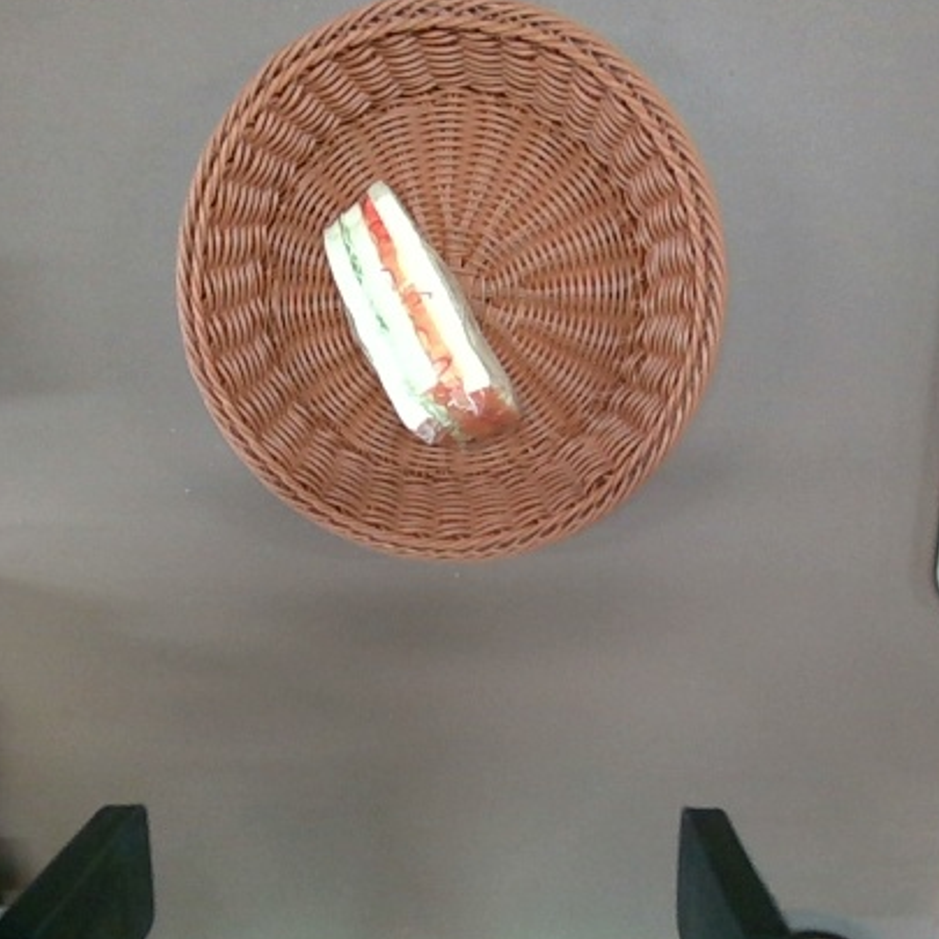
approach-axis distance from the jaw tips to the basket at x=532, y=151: 0.38 meters
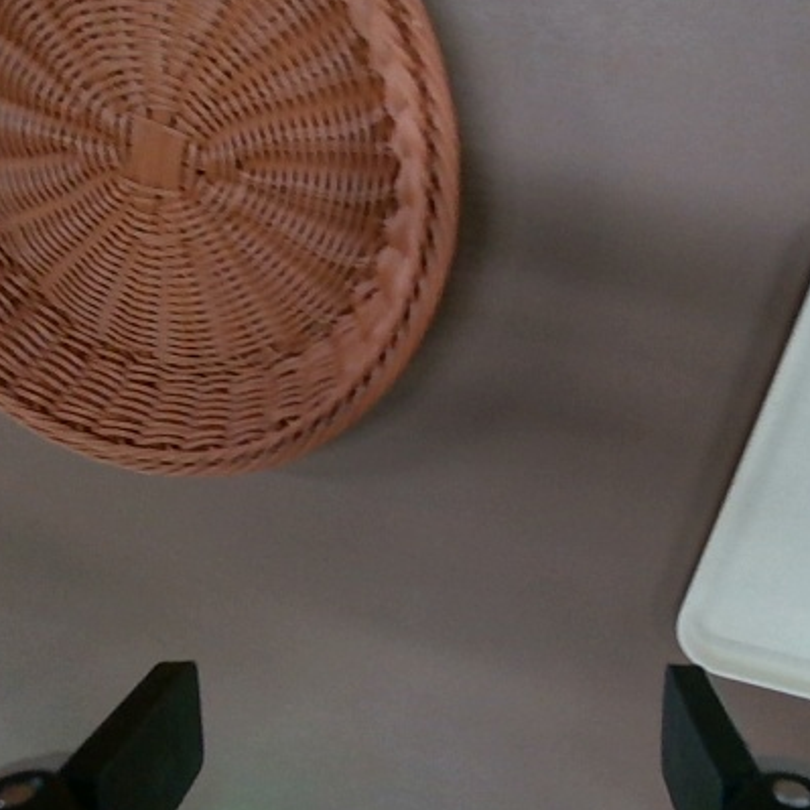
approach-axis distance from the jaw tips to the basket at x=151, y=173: 0.23 meters
